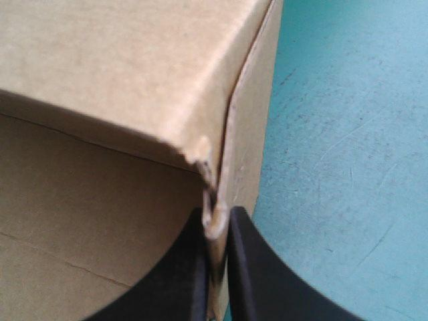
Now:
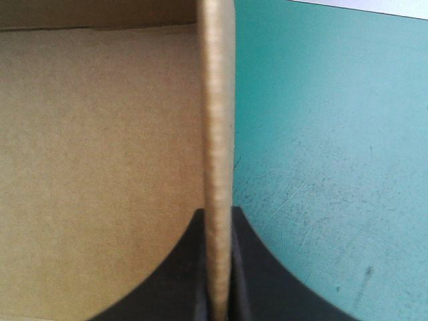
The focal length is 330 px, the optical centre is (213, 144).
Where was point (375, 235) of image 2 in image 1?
out of view
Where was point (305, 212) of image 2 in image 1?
[386, 143]
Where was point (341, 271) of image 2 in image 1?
out of view
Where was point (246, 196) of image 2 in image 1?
[299, 115]
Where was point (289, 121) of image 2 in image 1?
[365, 36]
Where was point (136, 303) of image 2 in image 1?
on the gripper
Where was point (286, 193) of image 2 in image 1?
[359, 118]
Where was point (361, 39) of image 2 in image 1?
out of view
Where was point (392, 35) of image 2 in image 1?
out of view
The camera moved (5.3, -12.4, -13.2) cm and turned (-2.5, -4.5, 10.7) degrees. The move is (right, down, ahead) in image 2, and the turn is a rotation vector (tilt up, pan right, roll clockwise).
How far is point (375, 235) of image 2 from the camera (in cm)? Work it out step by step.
Match in image 1: out of view, so can't triangulate
Depth by eye ≈ 37.1 cm
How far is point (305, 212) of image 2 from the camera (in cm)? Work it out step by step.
Match in image 1: (386, 143)
Lens distortion: small
Corrected for the turn = (386, 143) rotated by (2.5, 4.5, -10.7) degrees = (416, 92)
Disparity in y = 92 - 212 = -120 px
Pixels from centre = 92 - 144 = -52 px
Depth = (focal length * move down - pixels from centre * move ahead) / disparity = (330 * (-12.4) - (-52) * (-13.2)) / (-120) = (-4092 - 686.4) / (-120) = -4778.4 / (-120) = 39.8 cm
